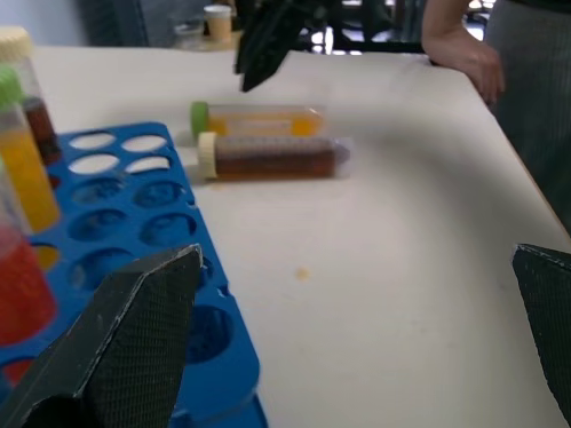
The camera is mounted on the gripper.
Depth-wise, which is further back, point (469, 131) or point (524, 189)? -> point (469, 131)
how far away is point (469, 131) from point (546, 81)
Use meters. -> 0.323 m
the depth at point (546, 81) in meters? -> 0.643 m
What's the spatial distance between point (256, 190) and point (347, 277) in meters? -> 0.112 m
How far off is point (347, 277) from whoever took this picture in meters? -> 0.261 m
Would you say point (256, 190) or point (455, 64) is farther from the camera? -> point (455, 64)
